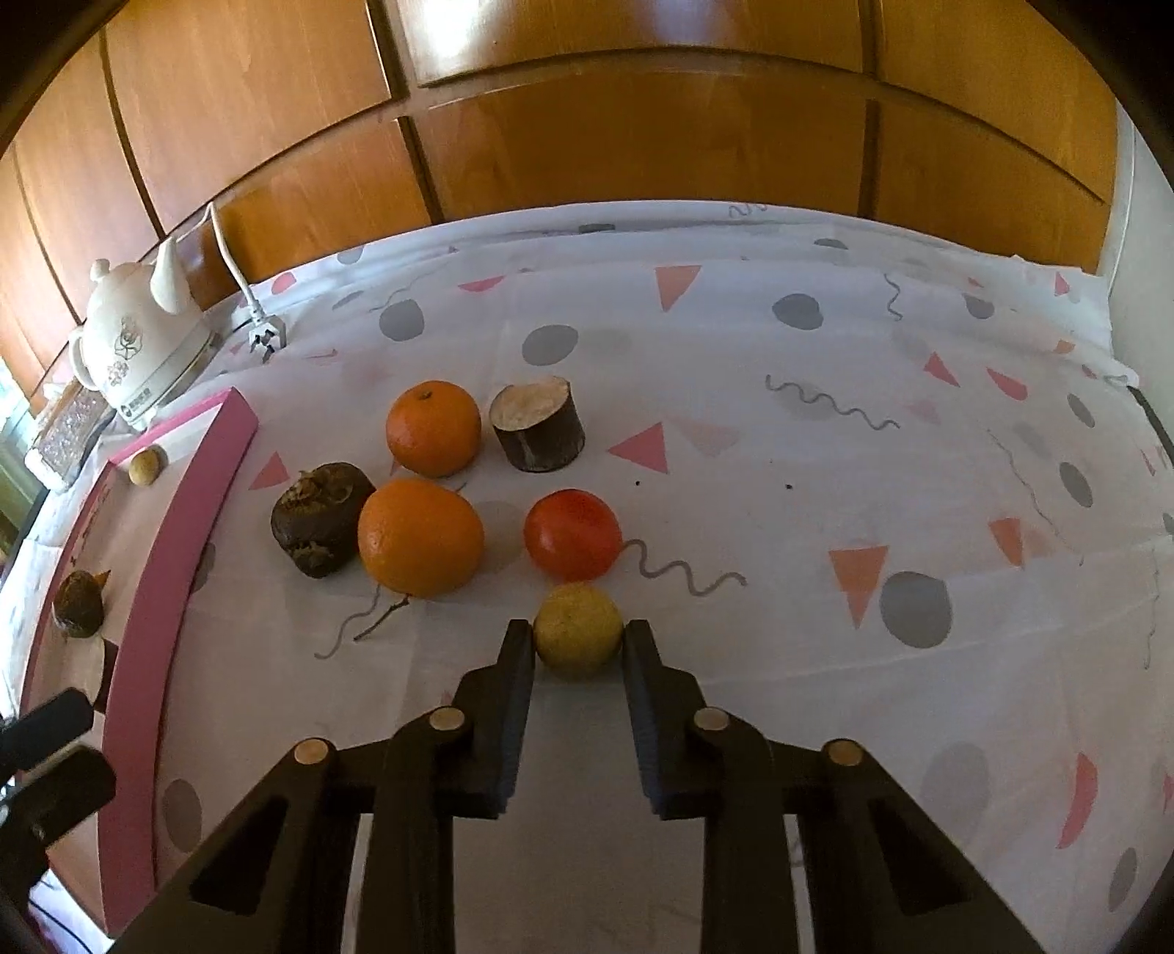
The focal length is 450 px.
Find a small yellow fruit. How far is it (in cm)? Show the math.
Location: (578, 628)
Endpoints: (571, 583), (586, 675)
Apparent span = √((586 - 571)² + (675 - 583)²) = 93 px
Actual span ≈ 2.4 cm
Distance from the camera = focal length × actual span / apparent span = 450 × 2.4 / 93 = 11.6 cm
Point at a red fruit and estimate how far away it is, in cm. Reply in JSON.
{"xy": [574, 534], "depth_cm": 13.2}
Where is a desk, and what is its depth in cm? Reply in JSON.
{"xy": [734, 368], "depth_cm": 19.6}
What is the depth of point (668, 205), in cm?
29.4
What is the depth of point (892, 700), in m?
0.10
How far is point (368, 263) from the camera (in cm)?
32.9
